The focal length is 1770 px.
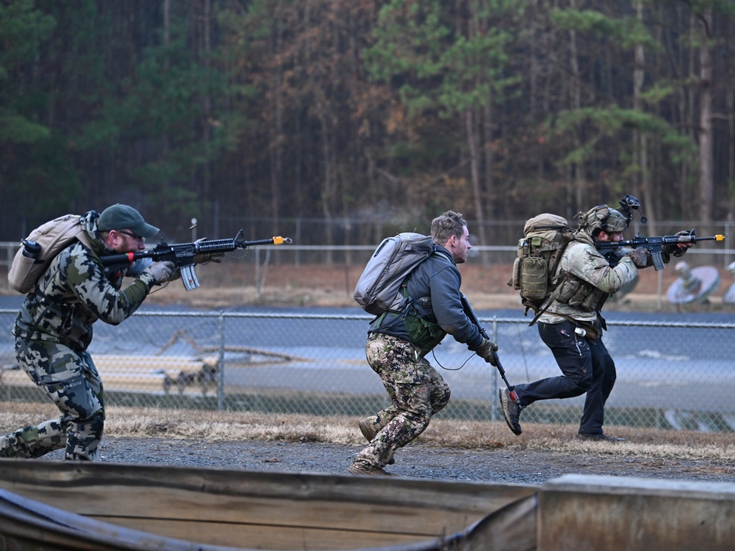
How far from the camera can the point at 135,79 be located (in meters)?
70.3

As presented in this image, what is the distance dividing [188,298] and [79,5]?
69.3 feet

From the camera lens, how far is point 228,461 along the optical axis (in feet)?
43.7

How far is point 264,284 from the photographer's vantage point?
47.6m

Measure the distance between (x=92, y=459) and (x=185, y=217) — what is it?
61.9 metres

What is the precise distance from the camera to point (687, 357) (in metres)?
29.2

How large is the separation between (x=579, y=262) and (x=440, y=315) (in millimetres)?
3245

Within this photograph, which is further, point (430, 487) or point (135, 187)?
point (135, 187)

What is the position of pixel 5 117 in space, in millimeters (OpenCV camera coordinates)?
(-11671, -5079, 57023)

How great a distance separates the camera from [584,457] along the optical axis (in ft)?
45.6

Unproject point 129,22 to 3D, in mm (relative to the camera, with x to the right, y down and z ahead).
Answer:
(-10646, -11329, 79209)

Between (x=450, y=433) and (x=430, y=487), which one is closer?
(x=430, y=487)

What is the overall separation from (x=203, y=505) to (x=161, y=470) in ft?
0.78

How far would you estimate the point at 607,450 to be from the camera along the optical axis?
14246mm

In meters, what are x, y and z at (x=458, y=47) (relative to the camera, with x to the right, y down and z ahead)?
(3.22, -8.10, 62.84)

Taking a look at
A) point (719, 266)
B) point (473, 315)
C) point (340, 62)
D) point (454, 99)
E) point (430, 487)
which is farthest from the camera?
point (340, 62)

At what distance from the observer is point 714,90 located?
68473 mm

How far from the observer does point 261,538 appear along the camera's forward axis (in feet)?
24.1

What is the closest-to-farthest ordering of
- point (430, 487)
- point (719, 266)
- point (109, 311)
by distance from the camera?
point (430, 487) < point (109, 311) < point (719, 266)

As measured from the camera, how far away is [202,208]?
75702mm

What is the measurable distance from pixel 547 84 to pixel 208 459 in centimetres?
6354

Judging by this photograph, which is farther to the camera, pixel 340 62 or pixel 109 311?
pixel 340 62

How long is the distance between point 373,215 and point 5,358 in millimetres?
48234
